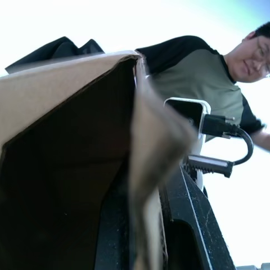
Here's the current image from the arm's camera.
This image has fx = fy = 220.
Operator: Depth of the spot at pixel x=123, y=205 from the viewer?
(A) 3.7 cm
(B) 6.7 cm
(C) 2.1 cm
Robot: B
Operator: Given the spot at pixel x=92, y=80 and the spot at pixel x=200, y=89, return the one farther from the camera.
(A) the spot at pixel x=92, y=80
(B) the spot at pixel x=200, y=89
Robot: B
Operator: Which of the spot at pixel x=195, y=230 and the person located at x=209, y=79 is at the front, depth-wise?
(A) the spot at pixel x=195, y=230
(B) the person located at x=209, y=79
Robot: A
